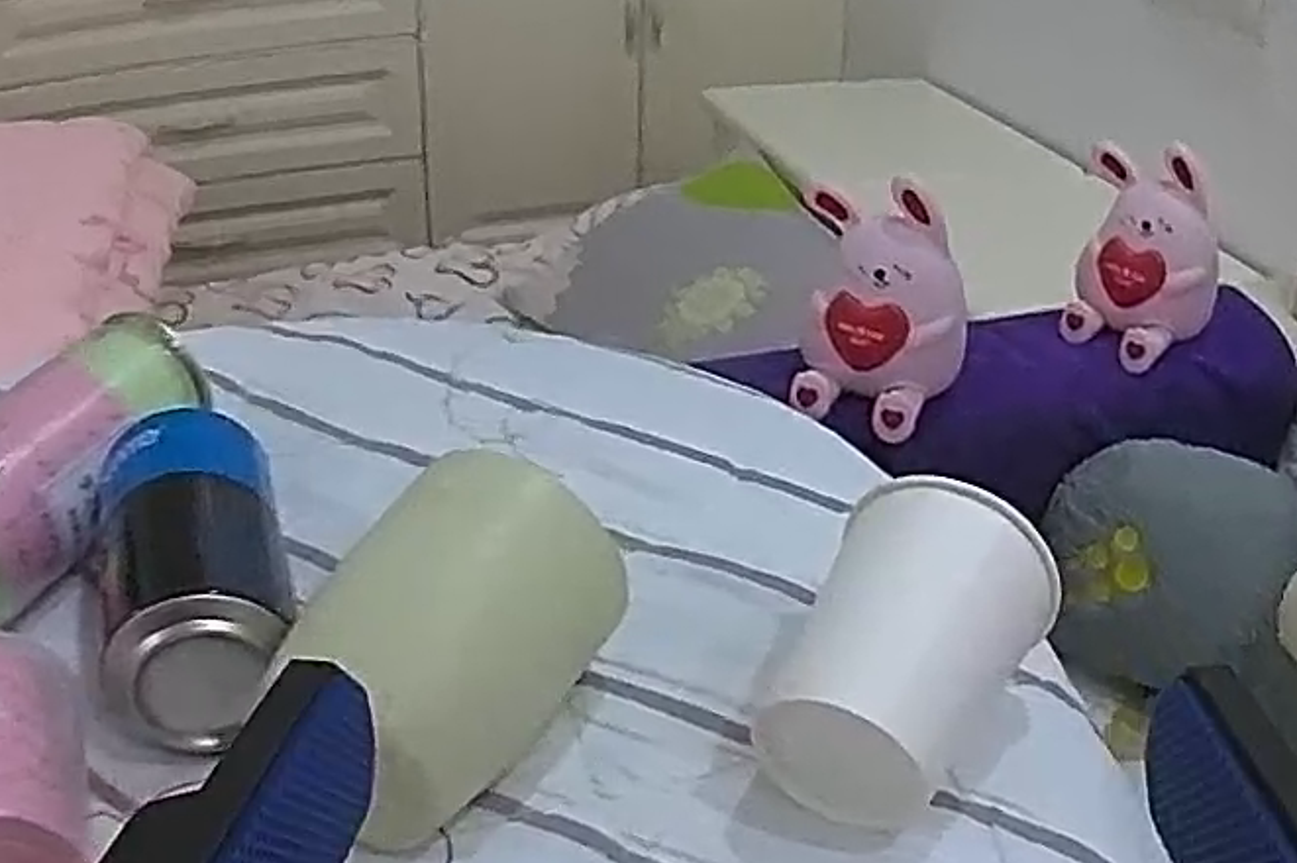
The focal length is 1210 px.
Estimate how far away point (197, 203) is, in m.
1.906
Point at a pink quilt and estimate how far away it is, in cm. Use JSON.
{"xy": [40, 214], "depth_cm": 116.8}
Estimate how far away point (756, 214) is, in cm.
140.2
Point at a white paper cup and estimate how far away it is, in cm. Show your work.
Pixel: (944, 577)
Edge pixels: (821, 815), (990, 494)
Apparent size = √((990 − 821)² + (815 − 494)²) = 363 px
True size ≈ 10.4 cm
Distance = focal length × true size / apparent size = 1210 × 10.4 / 363 = 34.7 cm
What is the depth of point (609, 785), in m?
0.334
